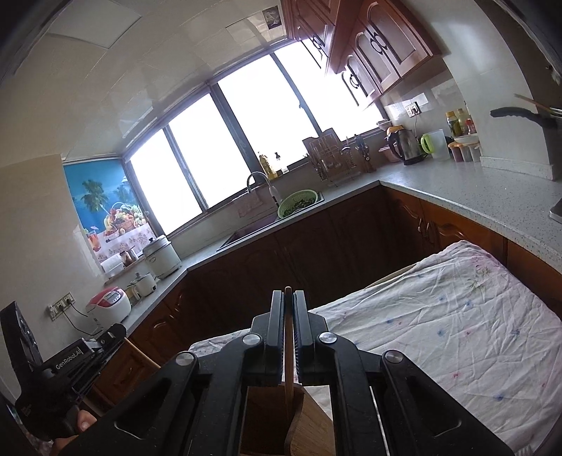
> depth check: point (254, 219) vs the holder located at (267, 421), which is farther
Point (254, 219)
> What's the z-distance of point (275, 136) from the camera in metres?
Approximately 1.82 meters
> Can you measure point (308, 239) to the holder located at (267, 421) in metres?
Approximately 1.17 meters
> Measure the straight-line distance from point (254, 219) to point (197, 230). In metres, please.
Approximately 0.62 meters
> So how far away from us is point (308, 239) in this picture in metres?
Approximately 1.31 meters
